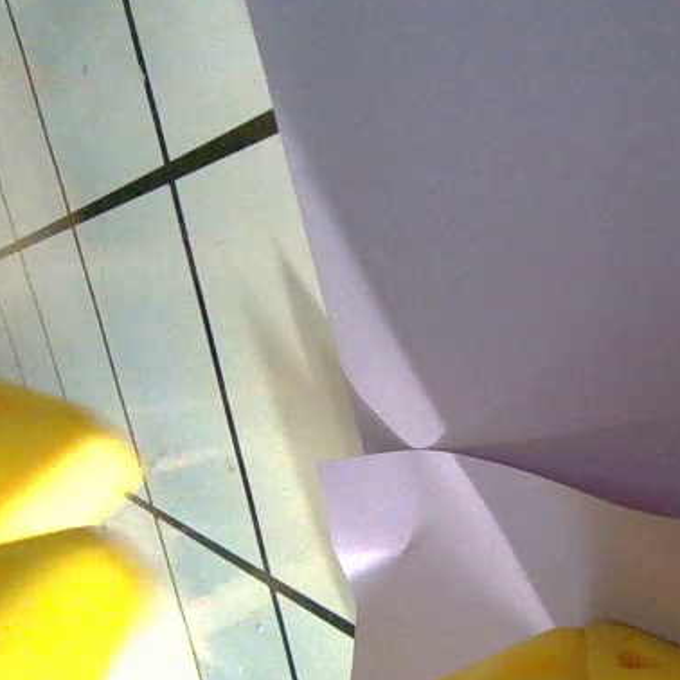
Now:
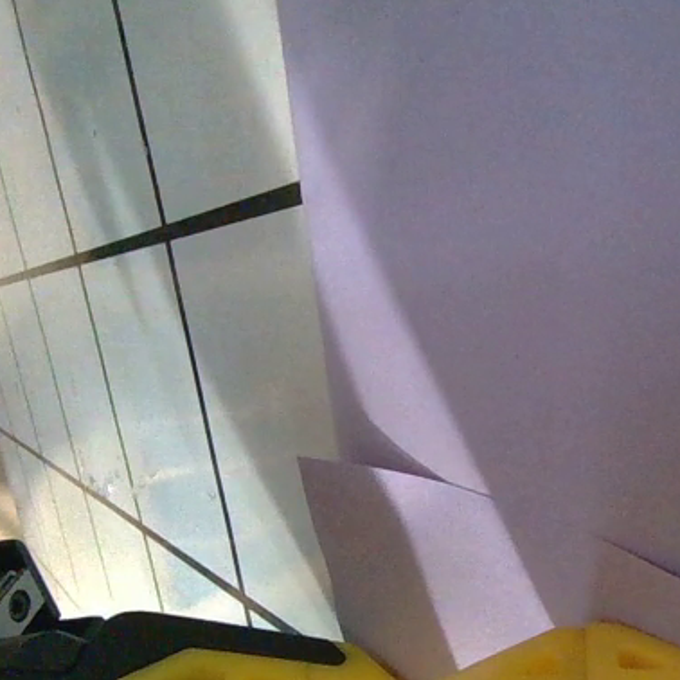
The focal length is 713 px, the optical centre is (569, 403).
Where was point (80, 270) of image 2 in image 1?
[74, 232]
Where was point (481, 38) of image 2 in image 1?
out of view
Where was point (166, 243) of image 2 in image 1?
[170, 184]
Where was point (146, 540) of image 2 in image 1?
[158, 523]
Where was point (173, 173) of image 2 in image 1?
[177, 99]
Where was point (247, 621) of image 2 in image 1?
[273, 603]
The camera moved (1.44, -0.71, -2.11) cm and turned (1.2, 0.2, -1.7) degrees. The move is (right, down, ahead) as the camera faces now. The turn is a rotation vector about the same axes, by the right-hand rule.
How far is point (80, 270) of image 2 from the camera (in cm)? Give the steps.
Match in image 1: (74, 232)
Lens distortion: too large to triangulate
Depth by eye ≈ 24.8 cm
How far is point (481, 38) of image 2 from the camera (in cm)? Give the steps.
Match in image 1: out of view, so can't triangulate
Depth by eye ≈ 8.3 cm
